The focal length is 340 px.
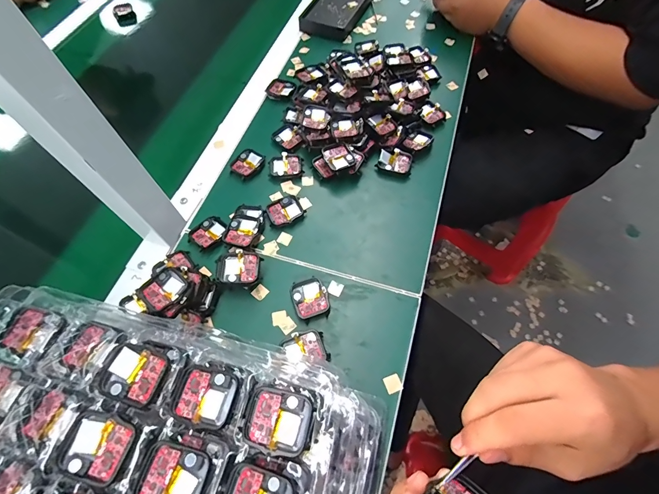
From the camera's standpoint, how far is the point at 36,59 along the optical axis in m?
0.23

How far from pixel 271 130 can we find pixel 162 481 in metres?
0.42

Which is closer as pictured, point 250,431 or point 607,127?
point 250,431

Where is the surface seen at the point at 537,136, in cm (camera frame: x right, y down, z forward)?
(38.9, -20.7, 63.4)

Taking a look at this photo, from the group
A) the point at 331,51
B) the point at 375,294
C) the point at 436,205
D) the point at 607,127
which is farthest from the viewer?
the point at 607,127

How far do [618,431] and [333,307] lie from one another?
0.25 m

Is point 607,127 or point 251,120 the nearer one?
point 251,120

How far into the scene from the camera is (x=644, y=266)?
1.25 m

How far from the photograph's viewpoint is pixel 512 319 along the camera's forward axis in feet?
3.59

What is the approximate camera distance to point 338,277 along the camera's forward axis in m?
0.39

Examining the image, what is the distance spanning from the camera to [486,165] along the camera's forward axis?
1.994 ft

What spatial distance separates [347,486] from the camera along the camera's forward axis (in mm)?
248

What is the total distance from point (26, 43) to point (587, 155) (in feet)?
2.73

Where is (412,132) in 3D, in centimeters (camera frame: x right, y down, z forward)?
(11.7, -16.3, 48.1)

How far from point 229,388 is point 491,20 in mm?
655

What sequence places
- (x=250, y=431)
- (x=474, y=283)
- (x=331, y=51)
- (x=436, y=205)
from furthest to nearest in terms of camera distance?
1. (x=474, y=283)
2. (x=331, y=51)
3. (x=436, y=205)
4. (x=250, y=431)

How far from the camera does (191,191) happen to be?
0.46m

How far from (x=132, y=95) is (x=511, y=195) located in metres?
1.11

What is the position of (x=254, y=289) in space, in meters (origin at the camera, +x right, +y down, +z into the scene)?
(-0.087, 0.049, 0.389)

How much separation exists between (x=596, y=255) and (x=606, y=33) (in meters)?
1.05

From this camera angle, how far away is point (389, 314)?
37.0cm

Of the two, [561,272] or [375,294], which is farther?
[561,272]

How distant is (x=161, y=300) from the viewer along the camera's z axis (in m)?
0.34
